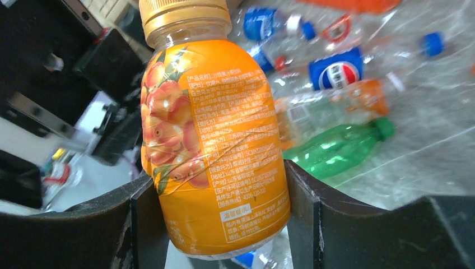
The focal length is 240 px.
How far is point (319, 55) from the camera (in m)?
0.390
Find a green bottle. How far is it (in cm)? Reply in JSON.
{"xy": [339, 148], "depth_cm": 31.8}
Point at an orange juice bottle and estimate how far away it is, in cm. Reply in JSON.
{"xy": [213, 162], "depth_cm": 9.7}
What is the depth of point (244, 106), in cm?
10.4
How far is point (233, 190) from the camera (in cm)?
9.8
